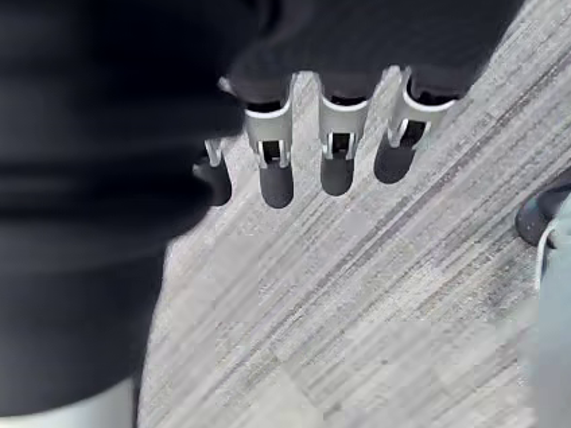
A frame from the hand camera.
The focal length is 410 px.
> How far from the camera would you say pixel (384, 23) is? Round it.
8 cm
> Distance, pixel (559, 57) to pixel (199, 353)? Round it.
62 cm
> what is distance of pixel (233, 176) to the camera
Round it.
64 cm
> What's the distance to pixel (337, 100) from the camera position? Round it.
15 cm
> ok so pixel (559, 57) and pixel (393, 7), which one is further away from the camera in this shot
pixel (559, 57)
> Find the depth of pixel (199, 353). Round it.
65 cm
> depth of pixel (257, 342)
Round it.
60 cm
